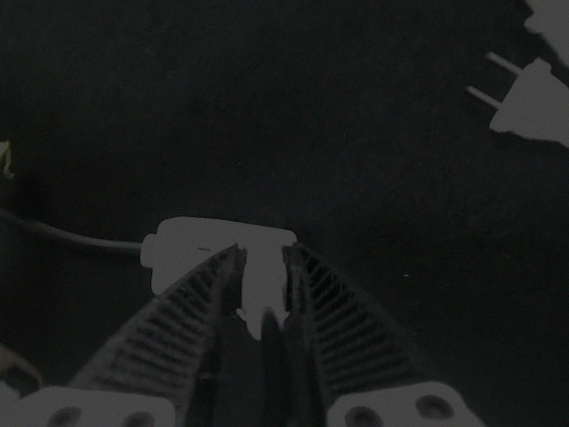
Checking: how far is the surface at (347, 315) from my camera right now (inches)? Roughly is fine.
Its depth is about 4 inches.
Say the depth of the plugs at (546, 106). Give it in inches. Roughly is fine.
6 inches.
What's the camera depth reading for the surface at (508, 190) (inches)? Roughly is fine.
Around 6 inches.
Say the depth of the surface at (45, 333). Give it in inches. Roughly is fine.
Its depth is about 7 inches.
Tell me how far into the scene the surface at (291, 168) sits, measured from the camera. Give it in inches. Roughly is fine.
It's 7 inches away.
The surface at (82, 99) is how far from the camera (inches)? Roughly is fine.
I'd estimate 7 inches.
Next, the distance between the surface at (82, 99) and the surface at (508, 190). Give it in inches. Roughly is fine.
Around 6 inches, point to point.
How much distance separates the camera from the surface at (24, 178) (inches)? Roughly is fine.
7 inches.
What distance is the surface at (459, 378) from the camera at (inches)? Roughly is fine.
Estimated at 6 inches.
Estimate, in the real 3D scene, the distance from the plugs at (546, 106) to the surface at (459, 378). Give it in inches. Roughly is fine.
Around 4 inches.
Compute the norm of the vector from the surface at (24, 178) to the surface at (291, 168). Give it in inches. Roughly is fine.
My estimate is 4 inches.
